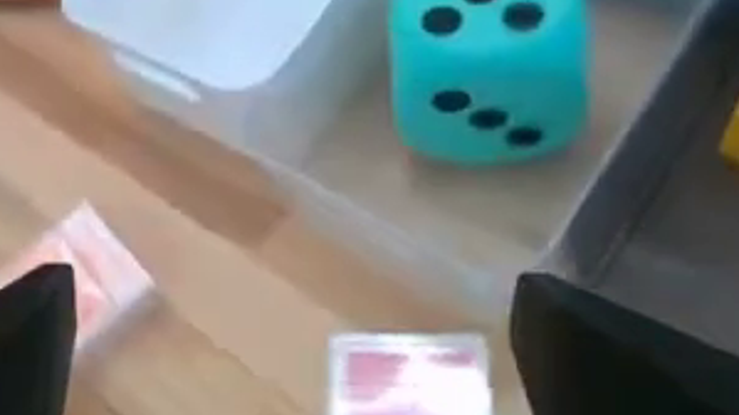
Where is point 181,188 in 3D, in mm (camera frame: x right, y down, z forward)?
(-102, -10, 427)

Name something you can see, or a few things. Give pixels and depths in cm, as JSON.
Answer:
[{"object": "teal die", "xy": [488, 43], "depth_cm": 33.7}]

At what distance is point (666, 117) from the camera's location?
0.37 m

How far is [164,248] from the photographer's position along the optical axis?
41.1cm

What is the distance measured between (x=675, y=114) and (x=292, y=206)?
0.604 ft

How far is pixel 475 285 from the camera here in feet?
1.05

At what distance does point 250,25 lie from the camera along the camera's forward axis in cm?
46.4

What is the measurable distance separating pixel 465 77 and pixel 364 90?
10.2 centimetres

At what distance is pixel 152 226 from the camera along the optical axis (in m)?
0.42

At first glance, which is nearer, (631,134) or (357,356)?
(631,134)

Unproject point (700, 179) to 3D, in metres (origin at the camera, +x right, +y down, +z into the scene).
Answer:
(0.146, -0.014, 0.395)

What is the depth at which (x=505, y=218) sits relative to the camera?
395 millimetres

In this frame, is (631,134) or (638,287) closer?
(631,134)

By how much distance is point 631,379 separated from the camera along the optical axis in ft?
0.29

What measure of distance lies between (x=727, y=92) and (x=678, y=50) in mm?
96

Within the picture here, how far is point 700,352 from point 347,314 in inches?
11.86

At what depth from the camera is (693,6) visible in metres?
0.41

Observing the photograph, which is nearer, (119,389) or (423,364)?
(423,364)
